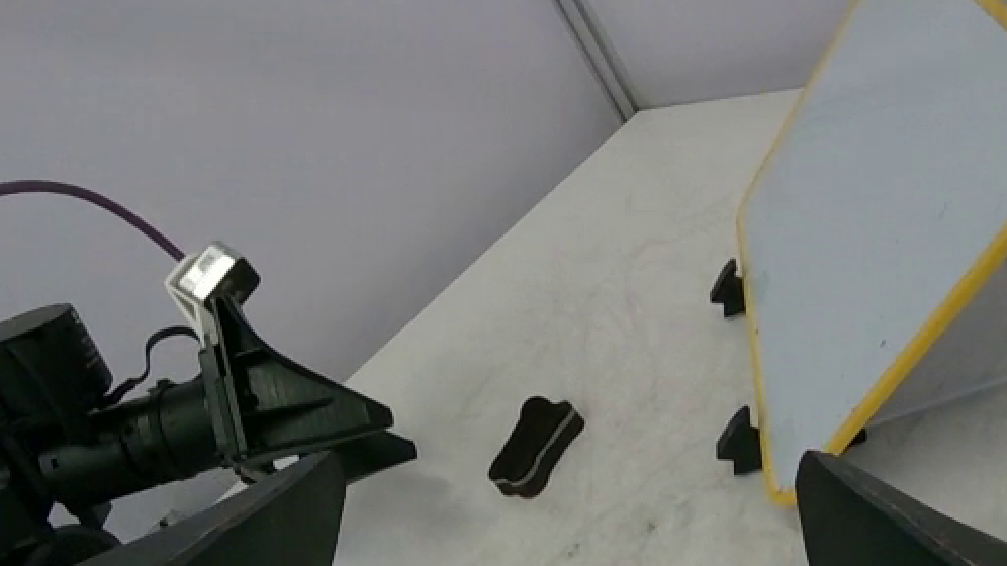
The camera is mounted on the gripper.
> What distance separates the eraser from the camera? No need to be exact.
20 inches
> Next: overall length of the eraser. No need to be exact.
3 inches
